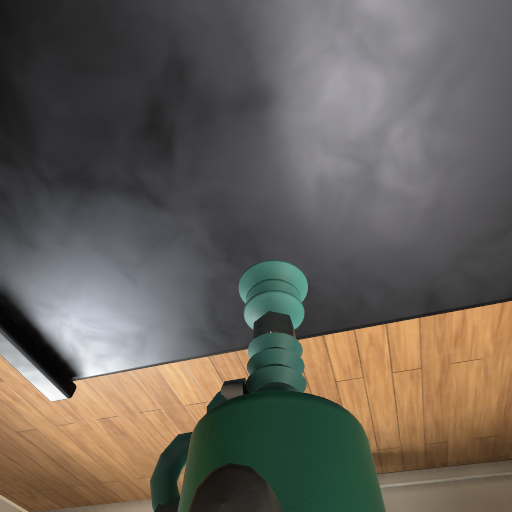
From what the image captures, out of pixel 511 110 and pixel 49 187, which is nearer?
pixel 511 110

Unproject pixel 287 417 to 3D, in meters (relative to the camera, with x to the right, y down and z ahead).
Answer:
(0.006, 0.030, 0.063)

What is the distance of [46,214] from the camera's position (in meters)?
0.271

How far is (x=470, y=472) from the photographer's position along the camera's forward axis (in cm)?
217.5

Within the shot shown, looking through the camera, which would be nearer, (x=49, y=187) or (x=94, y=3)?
(x=94, y=3)

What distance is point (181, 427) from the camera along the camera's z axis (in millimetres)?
2044

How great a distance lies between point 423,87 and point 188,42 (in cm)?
14.6

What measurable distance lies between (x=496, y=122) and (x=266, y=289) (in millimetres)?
215

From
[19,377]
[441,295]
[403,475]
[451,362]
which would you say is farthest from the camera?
[403,475]

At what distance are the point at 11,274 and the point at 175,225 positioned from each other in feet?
0.533

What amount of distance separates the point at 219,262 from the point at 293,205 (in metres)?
0.081

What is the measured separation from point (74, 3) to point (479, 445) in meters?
2.717

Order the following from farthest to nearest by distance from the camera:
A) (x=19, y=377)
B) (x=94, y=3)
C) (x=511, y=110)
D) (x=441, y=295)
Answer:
1. (x=19, y=377)
2. (x=441, y=295)
3. (x=511, y=110)
4. (x=94, y=3)

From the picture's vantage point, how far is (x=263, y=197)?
0.850ft

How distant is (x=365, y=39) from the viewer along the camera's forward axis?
0.201 meters

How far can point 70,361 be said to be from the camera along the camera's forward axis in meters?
0.375

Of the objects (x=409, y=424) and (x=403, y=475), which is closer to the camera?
(x=409, y=424)

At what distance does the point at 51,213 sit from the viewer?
271 mm

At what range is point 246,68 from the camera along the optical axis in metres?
0.210

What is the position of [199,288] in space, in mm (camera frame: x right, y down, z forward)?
(-51, 29, 312)

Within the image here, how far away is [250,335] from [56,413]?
2.167 metres

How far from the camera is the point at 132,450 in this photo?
221.5 cm

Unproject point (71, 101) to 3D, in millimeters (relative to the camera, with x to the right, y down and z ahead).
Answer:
(-120, -100, 223)
